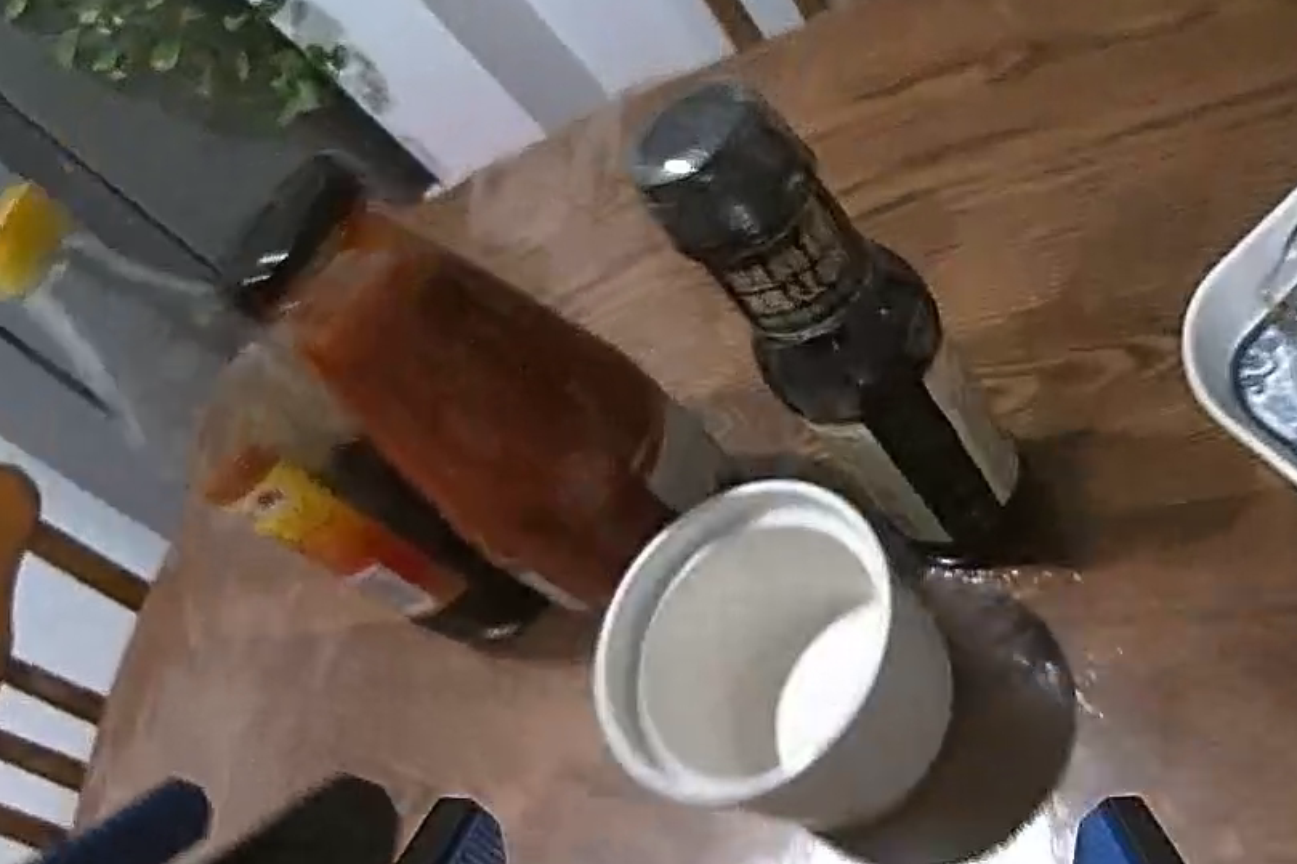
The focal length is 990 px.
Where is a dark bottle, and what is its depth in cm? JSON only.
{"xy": [860, 363], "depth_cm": 22.2}
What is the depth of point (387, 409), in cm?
24.7
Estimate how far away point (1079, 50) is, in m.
0.38
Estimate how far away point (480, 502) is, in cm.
27.2
